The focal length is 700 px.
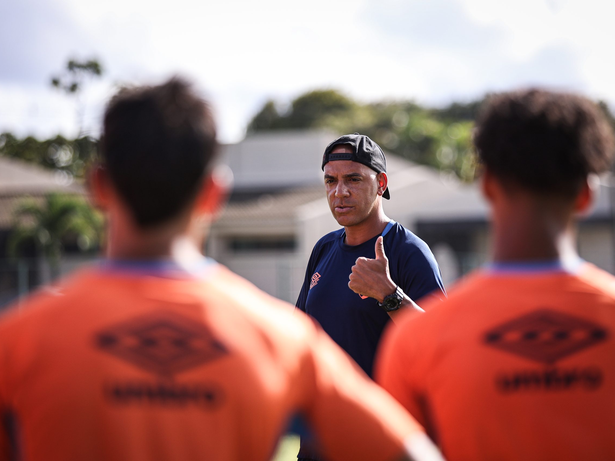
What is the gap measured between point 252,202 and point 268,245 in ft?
13.2

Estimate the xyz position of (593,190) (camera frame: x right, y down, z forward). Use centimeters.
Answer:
(78, -11, 192)

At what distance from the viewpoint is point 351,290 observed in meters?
3.91

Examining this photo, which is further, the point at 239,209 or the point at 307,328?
the point at 239,209

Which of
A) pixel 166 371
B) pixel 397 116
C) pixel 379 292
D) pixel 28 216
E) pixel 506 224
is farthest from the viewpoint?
pixel 397 116

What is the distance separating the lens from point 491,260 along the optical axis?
6.47ft

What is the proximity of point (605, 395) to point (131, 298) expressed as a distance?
3.88 ft

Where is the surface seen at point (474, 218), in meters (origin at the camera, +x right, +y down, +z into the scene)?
(8.26, -0.62, 34.73)

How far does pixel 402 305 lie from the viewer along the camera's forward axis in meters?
3.28

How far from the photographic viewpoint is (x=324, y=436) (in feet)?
5.56

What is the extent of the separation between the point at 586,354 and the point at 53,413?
128 centimetres

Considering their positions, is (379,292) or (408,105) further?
(408,105)

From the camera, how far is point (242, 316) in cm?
167

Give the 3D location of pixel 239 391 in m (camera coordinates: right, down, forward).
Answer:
(-0.16, 0.37, 1.61)

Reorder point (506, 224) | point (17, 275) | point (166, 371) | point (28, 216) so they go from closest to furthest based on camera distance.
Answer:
1. point (166, 371)
2. point (506, 224)
3. point (17, 275)
4. point (28, 216)

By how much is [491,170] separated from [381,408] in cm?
71

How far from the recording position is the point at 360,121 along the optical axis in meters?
54.6

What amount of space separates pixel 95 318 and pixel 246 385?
0.38 metres

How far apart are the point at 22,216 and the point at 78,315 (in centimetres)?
3280

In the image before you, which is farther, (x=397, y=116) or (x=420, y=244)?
(x=397, y=116)

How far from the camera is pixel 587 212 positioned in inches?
83.1

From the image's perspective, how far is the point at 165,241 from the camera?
1700mm

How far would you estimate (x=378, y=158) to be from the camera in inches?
177
